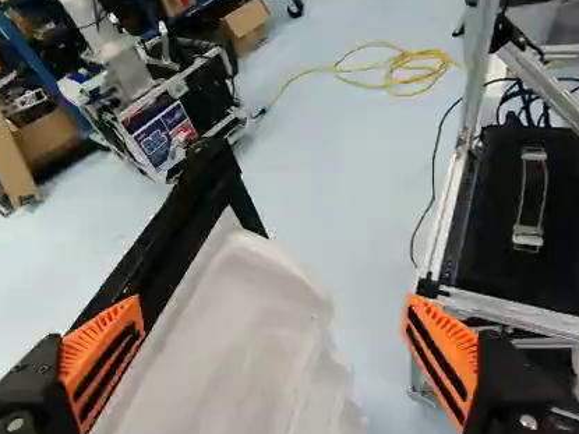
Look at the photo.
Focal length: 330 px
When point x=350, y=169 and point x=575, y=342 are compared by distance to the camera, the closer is point x=575, y=342.
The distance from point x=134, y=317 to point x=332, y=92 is 1.8m.
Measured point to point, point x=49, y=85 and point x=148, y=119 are 0.9m apart.
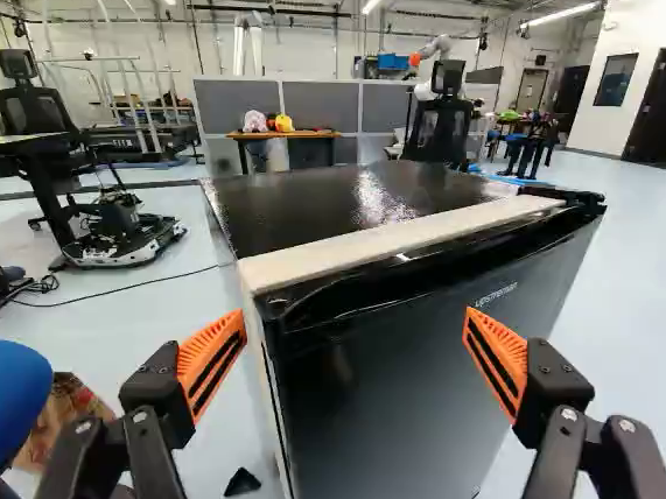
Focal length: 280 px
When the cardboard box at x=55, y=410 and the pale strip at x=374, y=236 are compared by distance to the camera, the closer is the pale strip.
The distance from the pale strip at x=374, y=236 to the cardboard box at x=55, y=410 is 1.0m.
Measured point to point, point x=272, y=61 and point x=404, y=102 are 5.2m apart.
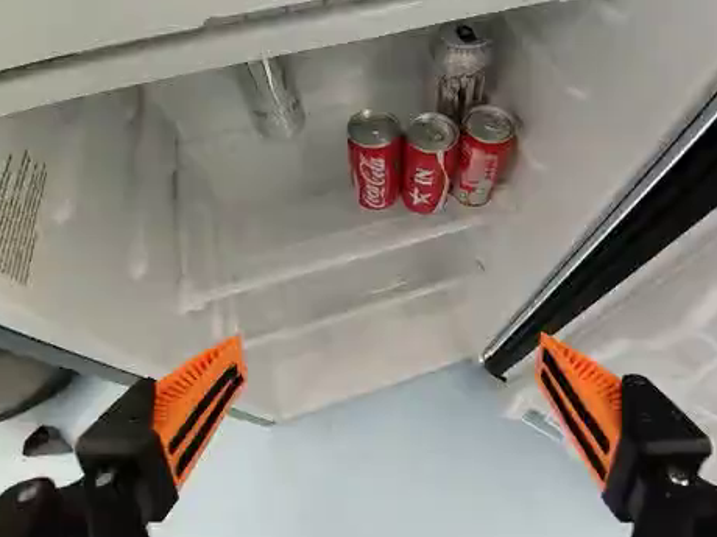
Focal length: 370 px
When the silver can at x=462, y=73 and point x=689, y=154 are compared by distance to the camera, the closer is point x=689, y=154.
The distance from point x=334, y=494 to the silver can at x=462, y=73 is 0.7m.
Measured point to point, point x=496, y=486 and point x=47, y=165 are 0.7m apart.
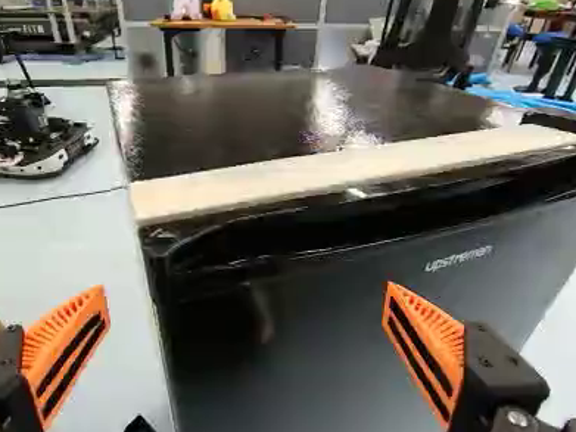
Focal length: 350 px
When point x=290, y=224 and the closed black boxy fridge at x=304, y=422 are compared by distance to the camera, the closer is point x=290, y=224.
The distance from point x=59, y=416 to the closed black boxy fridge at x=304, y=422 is 0.8m.
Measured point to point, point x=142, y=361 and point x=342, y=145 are 0.9m apart.
